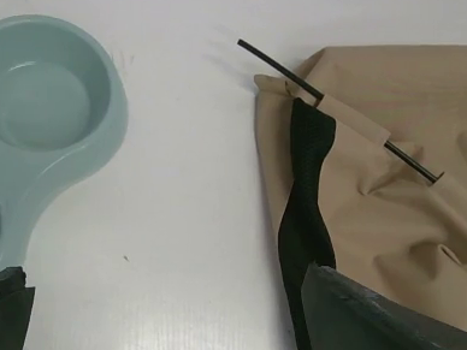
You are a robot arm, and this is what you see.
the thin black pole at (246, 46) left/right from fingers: 7.5 cm to the right
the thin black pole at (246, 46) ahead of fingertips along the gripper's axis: 35.4 cm
